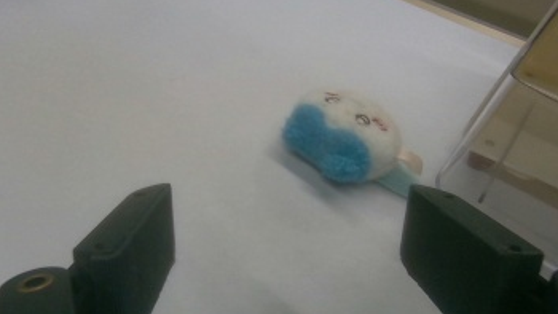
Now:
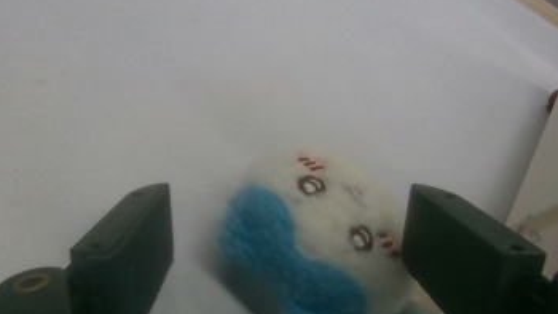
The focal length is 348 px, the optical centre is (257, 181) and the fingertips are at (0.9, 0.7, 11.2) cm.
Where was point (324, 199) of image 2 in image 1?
[340, 103]
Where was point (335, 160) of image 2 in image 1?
[345, 91]
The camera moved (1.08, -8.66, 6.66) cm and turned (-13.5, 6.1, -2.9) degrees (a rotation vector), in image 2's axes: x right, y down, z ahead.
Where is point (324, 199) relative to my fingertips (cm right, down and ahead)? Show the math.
In image 1: (340, 103)
Lens distortion: small
Without the rotation = (340, 103) rotated by (13.5, -6.1, 2.9) degrees = (313, 17)
Disparity in y = 17 - 199 = -182 px
Pixels from centre = 17 - 181 = -164 px
Depth = (focal length * move down - pixels from centre * move ahead) / disparity = (348 * (-8.66) - (-164) * 6.66) / (-182) = (-3013.68 - (-1092.24)) / (-182) = -1921.44 / (-182) = 10.6 cm
Right of the camera = (x - centre x) * depth / focal length = (324 - 257) * 10.6 / 348 = 2.0 cm
Down from the camera = (y - centre y) * depth / focal length = (199 - 181) * 10.6 / 348 = 0.5 cm
Offset = (right, down, depth) - fingertips = (2.0, 0.5, 10.6) - (0.9, 0.7, 11.2) = (1.1, -0.2, -0.6) cm
If I closed now, would that point be between the fingertips? yes
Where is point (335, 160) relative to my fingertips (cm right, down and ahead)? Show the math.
In image 1: (345, 91)
Lens distortion: small
Without the rotation = (345, 91) rotated by (13.5, -6.1, 2.9) degrees = (319, 3)
Disparity in y = 3 - 160 = -157 px
Pixels from centre = 3 - 181 = -178 px
Depth = (focal length * move down - pixels from centre * move ahead) / disparity = (348 * (-8.66) - (-178) * 6.66) / (-157) = (-3013.68 - (-1185.48)) / (-157) = -1828.2 / (-157) = 11.6 cm
Right of the camera = (x - centre x) * depth / focal length = (335 - 257) * 11.6 / 348 = 2.6 cm
Down from the camera = (y - centre y) * depth / focal length = (160 - 181) * 11.6 / 348 = -0.7 cm
Offset = (right, down, depth) - fingertips = (2.6, -0.7, 11.6) - (0.9, 0.7, 11.2) = (1.7, -1.4, 0.4) cm
If I closed now, would that point be between the fingertips? maybe
